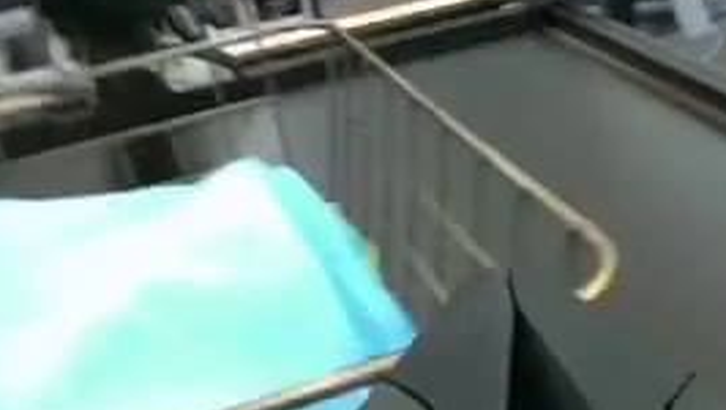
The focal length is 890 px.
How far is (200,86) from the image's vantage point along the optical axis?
72.6 centimetres

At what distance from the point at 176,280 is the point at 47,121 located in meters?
0.465

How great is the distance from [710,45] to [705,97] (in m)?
2.707

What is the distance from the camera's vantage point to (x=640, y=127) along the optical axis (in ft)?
1.830

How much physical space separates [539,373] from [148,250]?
255mm

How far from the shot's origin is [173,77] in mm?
732

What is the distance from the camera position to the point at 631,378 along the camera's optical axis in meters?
0.074

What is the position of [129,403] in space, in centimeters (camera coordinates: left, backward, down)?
(6.7, -26.5, 5.7)

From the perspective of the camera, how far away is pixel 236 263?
306 mm

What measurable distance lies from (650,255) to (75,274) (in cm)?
26.1

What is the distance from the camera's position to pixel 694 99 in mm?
574

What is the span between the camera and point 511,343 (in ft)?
0.279

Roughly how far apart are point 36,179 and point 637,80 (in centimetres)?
44.0

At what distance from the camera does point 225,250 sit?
1.026 ft

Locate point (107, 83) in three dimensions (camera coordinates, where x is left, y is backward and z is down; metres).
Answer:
(0.202, -0.713, -0.098)

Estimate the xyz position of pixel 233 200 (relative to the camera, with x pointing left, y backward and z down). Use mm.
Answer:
(49, -342, -2)

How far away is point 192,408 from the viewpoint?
0.262 metres
